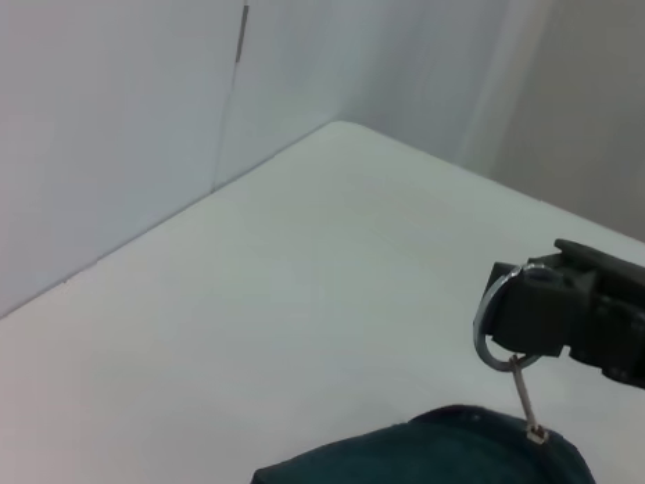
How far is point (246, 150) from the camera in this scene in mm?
662

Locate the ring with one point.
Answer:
(491, 322)

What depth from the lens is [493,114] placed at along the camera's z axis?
4.464 feet

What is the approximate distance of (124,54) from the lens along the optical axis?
18.77 inches

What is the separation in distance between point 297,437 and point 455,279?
0.709ft

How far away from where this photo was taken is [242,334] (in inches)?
20.23

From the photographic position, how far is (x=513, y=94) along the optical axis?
4.684ft

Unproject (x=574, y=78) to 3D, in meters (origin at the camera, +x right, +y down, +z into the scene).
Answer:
(0.423, -0.275, 1.413)

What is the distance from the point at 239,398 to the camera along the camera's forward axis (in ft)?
1.532

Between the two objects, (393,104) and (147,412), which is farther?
(393,104)

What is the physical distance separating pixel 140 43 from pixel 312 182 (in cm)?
24.0

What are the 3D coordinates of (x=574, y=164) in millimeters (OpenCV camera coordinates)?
(444, -137, 1477)

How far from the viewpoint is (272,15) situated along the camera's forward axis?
60.2cm

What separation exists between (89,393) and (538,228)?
41.9 cm

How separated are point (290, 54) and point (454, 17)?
1.203ft

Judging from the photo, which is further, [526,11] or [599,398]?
[526,11]

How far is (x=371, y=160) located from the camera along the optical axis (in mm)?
756

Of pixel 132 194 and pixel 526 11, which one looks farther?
pixel 526 11
